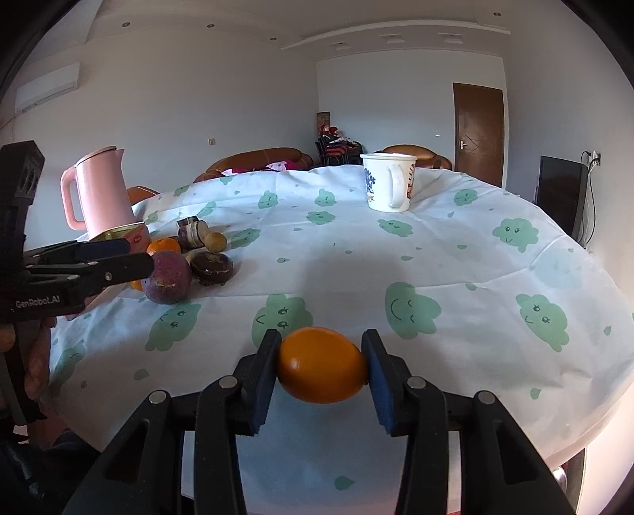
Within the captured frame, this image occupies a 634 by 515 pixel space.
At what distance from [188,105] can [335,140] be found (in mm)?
2556

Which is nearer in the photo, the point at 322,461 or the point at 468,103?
the point at 322,461

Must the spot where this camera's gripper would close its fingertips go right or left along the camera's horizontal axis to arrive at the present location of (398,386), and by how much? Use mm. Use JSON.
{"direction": "right", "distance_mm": 24}

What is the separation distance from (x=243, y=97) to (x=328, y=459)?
12.567 feet

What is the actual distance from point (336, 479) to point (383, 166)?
386 millimetres

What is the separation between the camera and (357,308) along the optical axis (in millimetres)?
180

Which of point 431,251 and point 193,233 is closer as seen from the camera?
point 431,251

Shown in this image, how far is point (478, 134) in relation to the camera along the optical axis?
2880mm

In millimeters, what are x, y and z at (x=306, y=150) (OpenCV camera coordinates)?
(-247, -2231, 4047)

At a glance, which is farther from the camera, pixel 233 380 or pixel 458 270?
pixel 458 270

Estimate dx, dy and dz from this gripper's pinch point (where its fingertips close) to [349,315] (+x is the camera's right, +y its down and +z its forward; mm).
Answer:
(20, -6, 45)

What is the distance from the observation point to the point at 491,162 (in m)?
2.981

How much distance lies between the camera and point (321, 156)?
3.991 metres

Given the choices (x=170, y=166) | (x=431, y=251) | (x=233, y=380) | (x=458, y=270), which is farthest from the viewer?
(x=170, y=166)

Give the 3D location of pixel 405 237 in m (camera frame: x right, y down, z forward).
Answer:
(0.108, -0.045, 0.293)

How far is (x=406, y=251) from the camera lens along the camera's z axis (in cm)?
25.7

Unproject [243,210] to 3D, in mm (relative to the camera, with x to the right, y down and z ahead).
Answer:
(-154, -126, 462)

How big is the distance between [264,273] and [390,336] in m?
0.136

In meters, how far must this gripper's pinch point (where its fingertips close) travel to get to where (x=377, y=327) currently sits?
0.050

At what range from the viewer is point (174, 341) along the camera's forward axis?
15.6 centimetres

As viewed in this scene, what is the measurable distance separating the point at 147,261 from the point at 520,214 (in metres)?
0.389

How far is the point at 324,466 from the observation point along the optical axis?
0.274ft

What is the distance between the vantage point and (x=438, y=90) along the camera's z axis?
9.279 ft

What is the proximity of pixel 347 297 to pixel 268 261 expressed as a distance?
0.105 meters

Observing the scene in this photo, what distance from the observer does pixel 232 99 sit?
2548 mm

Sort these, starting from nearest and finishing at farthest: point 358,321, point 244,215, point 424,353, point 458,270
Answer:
point 424,353 < point 358,321 < point 458,270 < point 244,215

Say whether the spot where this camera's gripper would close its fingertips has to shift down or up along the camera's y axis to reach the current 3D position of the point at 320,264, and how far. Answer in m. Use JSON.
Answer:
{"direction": "up", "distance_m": 0.045}
